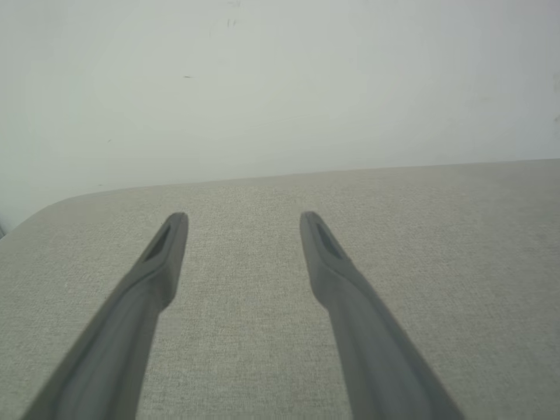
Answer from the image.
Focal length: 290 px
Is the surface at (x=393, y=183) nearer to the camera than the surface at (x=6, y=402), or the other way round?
The surface at (x=6, y=402).

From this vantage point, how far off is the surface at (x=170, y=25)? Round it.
53 cm.

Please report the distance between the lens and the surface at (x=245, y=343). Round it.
22 cm.

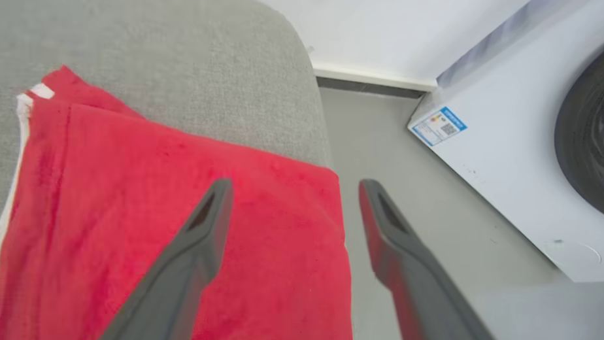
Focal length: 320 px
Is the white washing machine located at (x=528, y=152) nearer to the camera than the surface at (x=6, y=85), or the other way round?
The surface at (x=6, y=85).

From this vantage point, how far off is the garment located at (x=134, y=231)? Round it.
17 cm.

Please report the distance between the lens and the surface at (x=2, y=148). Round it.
17 cm.

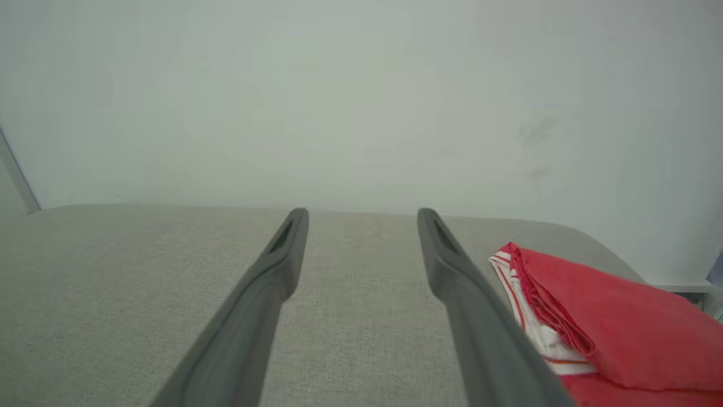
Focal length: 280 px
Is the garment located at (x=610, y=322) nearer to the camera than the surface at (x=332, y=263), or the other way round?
The garment located at (x=610, y=322).

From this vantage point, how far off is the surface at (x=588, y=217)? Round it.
64 cm.

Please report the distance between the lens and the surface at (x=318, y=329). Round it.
26 cm.

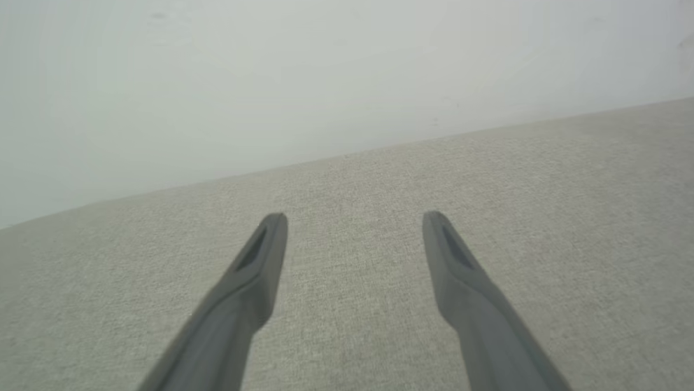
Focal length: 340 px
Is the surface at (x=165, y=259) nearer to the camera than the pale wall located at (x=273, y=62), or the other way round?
The surface at (x=165, y=259).

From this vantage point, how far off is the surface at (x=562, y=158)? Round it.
30 cm.

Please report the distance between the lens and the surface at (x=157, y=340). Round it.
20 cm.

